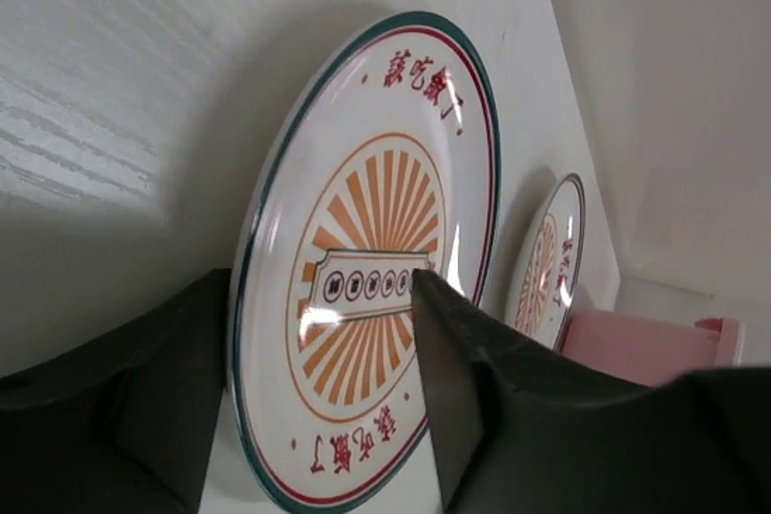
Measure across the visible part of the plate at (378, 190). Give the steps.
True size: about 16.4 cm
Edges: (283, 507), (440, 17)
Size in the image = sqrt((440 - 283)^2 + (507 - 17)^2) = 515 px
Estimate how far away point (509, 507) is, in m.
0.070
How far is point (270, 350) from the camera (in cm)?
16.4
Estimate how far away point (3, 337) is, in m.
0.104
